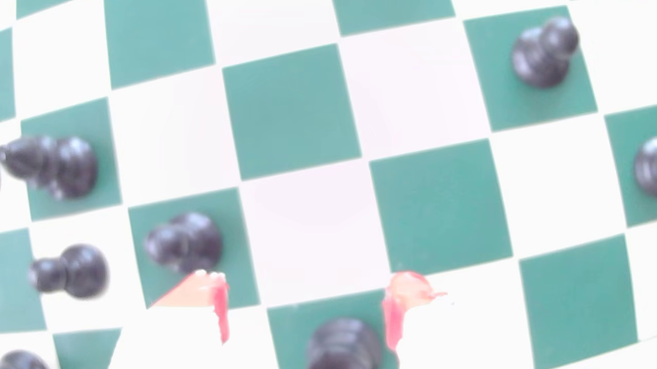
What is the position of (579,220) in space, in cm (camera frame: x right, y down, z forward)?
(7.2, 1.1, 17.0)

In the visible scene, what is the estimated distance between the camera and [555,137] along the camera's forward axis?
0.564 feet

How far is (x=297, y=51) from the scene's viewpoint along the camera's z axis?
0.585 feet

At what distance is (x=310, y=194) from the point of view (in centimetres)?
17.6

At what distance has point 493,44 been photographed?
17.4 cm

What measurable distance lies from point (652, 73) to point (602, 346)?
85 millimetres

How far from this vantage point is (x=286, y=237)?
176 mm

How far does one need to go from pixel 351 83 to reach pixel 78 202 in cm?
9.0

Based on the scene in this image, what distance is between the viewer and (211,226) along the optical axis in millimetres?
175

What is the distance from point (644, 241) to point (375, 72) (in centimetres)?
9.6

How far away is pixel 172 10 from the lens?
182 millimetres

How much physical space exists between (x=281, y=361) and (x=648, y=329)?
112 mm

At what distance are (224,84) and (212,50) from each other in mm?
11

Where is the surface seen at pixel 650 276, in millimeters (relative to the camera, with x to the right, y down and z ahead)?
(97, 29, 167)

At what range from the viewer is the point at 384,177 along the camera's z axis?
0.574 feet

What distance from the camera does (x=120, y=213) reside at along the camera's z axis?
0.180 meters

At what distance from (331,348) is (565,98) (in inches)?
3.81

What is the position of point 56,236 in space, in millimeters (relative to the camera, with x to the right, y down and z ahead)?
(-85, 17, 181)
